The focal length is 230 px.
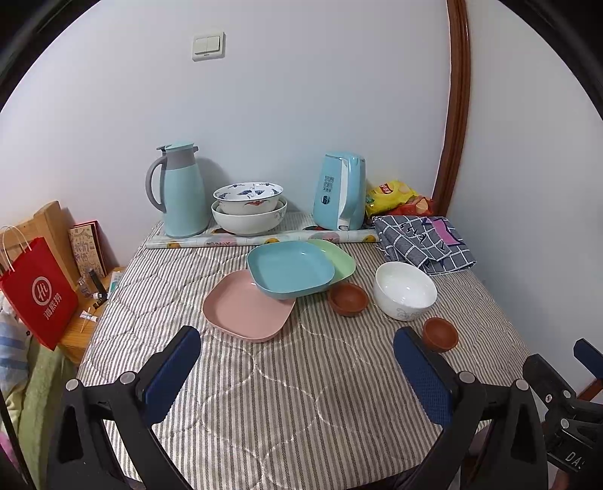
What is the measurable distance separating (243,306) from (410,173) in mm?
692

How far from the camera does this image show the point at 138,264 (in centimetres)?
46.0

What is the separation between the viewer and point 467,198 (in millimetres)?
614

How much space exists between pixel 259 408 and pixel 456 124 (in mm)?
939

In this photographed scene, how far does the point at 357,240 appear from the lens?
0.567m

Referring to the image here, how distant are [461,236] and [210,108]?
89.9cm

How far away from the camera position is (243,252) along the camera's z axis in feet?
1.702

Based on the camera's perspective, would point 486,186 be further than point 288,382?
Yes

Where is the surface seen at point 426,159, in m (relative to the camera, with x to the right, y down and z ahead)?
(0.454, -0.361, 0.670)

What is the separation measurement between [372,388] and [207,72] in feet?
2.606

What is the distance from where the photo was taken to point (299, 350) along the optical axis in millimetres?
327

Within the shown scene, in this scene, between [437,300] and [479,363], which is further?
[437,300]

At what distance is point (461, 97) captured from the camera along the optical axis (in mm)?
487

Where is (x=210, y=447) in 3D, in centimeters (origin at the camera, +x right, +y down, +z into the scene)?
(-10.4, 22.2, 19.7)

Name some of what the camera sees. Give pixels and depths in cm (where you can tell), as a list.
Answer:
- pink plate (247, 305): 38.8 cm
- red bag (40, 292)
- green plate (339, 258): 49.2 cm
- rolled mat (264, 238)
- blue kettle (341, 190): 53.9 cm
- white bowl (405, 290): 41.2 cm

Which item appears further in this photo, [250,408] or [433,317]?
[433,317]

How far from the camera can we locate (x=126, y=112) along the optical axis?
43.7cm

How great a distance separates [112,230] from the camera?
24.83 inches
